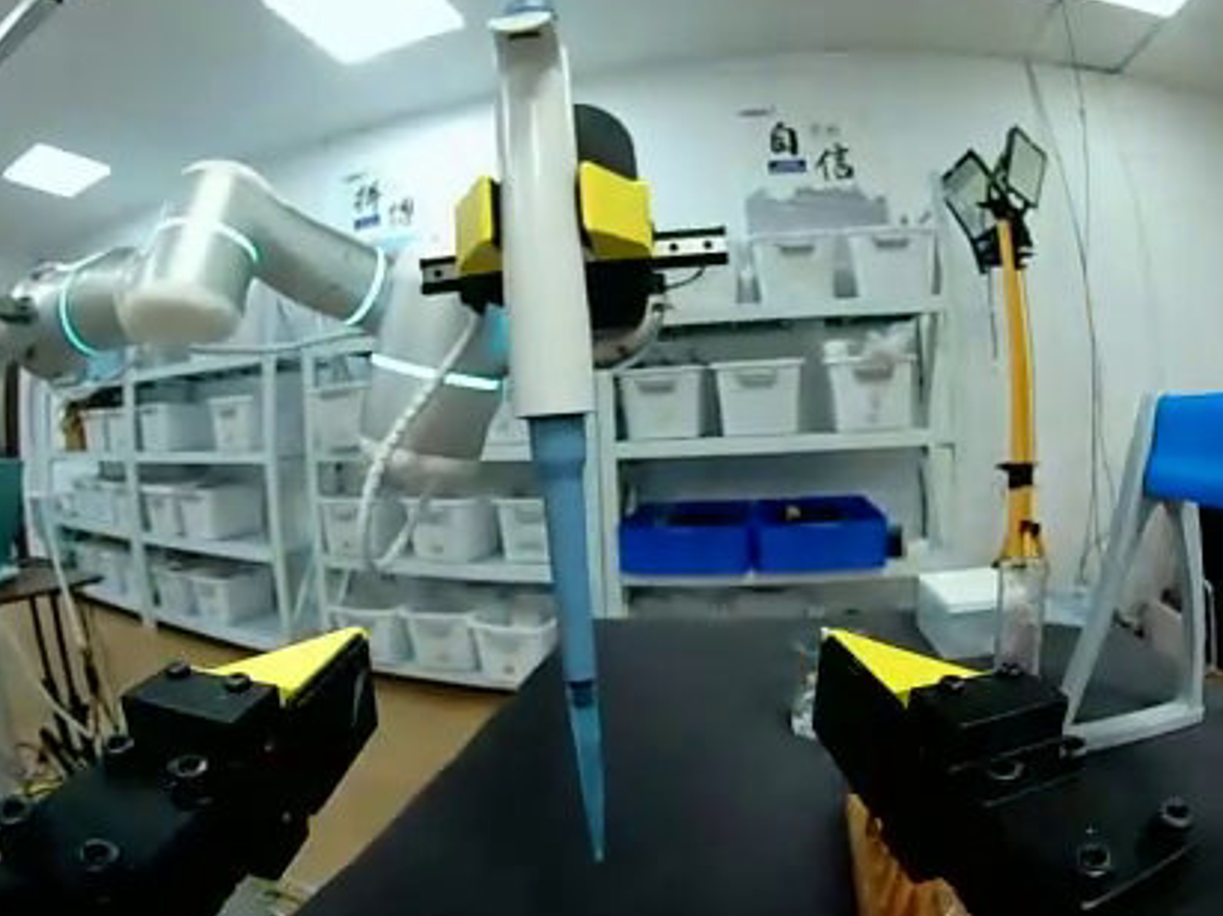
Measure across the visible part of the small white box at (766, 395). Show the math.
Physical span ≈ 25.4 cm
Edge pixels: (718, 395), (798, 395)
Span in pixels = 798 - 718 = 80 px
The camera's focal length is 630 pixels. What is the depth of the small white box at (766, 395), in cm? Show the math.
Distance = focal length * physical span / span in pixels = 630 * 25.4 / 80 = 200.0 cm
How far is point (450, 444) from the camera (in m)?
0.440
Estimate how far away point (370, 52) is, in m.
2.178
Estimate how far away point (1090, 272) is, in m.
2.045
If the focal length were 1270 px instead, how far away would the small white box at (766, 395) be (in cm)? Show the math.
Distance = focal length * physical span / span in pixels = 1270 * 25.4 / 80 = 403.2 cm
